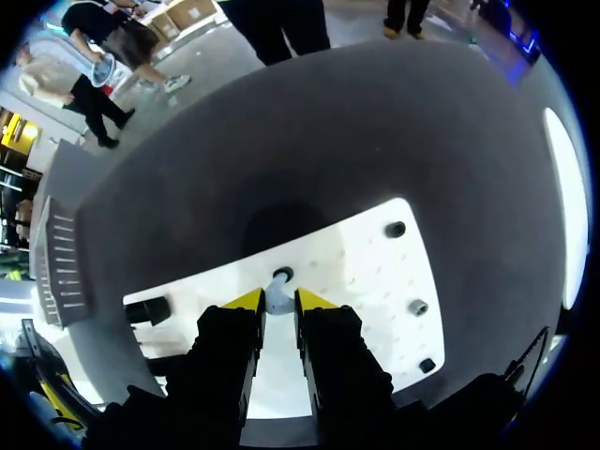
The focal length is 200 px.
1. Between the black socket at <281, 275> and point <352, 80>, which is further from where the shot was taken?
point <352, 80>
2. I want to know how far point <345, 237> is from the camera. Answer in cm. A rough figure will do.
13 centimetres
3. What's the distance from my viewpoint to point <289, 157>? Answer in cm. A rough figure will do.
15 centimetres
